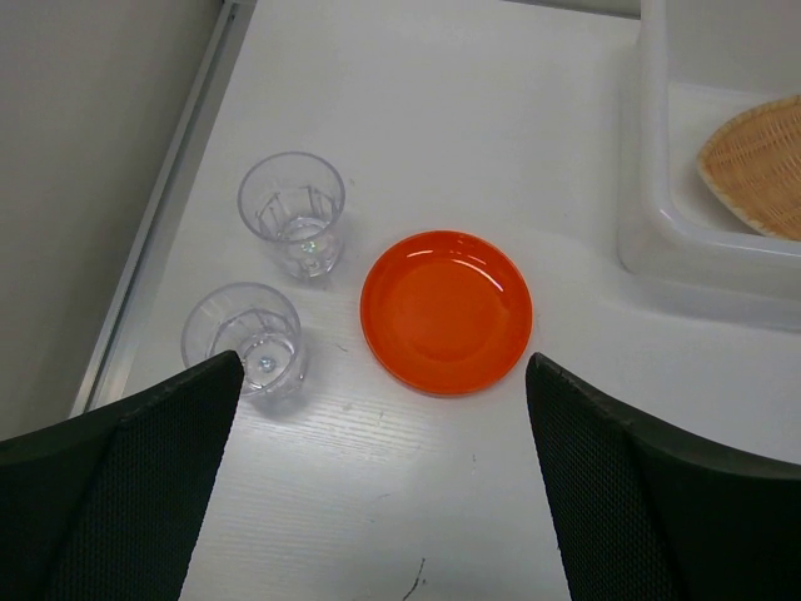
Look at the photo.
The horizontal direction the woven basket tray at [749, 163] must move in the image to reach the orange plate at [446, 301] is left.
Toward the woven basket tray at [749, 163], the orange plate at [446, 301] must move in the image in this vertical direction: up.
